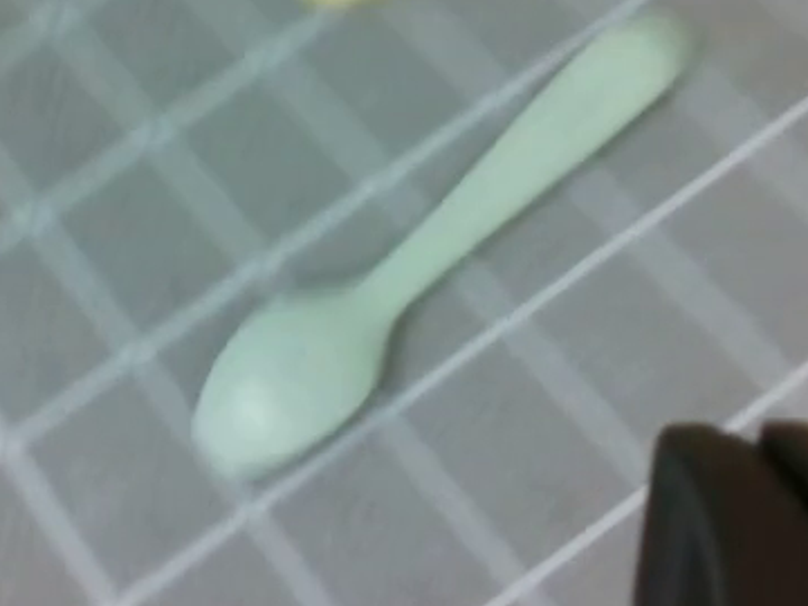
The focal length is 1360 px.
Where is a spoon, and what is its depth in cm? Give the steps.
Position in the image: (301, 366)
Edges: (208, 459), (650, 16)
Span in pixels = √((650 - 208)² + (459 - 16)²) = 626 px
Physical span ≈ 15.7 cm
Distance = focal length · physical span / span in pixels = 1360 · 15.7 / 626 = 34.1 cm
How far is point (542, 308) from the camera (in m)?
0.328
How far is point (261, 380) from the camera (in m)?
0.316
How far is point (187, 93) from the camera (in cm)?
36.8
